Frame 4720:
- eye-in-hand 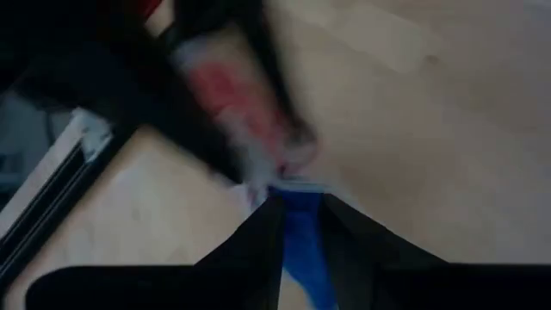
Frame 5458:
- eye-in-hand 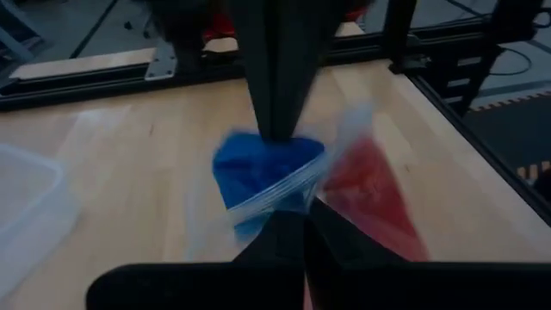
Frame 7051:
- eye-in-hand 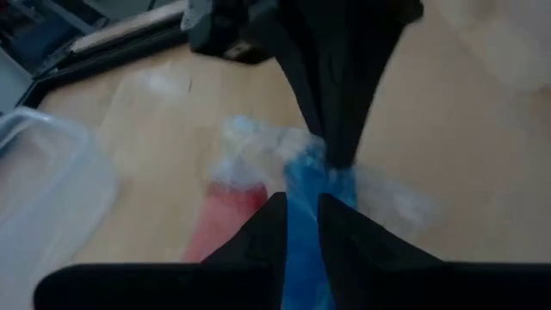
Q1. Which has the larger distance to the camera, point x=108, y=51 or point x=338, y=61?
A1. point x=108, y=51

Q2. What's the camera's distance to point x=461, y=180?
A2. 19.6 cm

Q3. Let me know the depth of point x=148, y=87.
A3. 39.0 cm

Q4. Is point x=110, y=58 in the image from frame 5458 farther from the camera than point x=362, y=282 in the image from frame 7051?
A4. yes

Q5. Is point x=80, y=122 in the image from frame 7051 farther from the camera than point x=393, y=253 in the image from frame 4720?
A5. yes

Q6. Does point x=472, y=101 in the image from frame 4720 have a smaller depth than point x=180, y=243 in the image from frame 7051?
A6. yes

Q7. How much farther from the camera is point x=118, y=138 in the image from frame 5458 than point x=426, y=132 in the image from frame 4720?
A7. 20.1 cm

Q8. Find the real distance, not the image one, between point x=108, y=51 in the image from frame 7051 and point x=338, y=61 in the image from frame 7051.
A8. 49.1 cm

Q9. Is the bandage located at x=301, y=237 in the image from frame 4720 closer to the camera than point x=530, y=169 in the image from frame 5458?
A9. yes

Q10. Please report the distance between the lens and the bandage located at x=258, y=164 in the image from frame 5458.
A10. 11.4 cm

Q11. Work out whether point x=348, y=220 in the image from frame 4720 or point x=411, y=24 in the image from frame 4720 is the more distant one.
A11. point x=411, y=24 in the image from frame 4720

